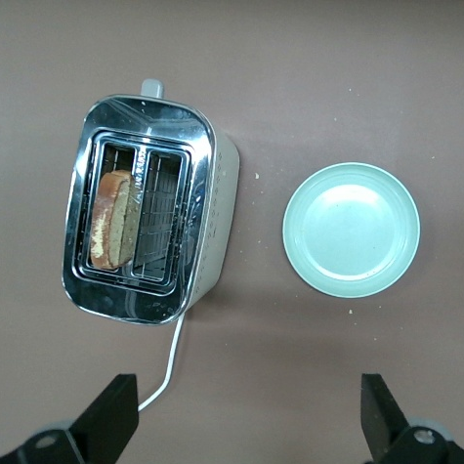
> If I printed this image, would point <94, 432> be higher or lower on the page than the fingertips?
lower
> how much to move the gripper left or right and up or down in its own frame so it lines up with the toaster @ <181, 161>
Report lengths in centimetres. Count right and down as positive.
(-9.6, -12.6)
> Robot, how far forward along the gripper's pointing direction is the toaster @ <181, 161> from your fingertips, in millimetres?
275
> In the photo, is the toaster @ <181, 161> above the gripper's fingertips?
yes
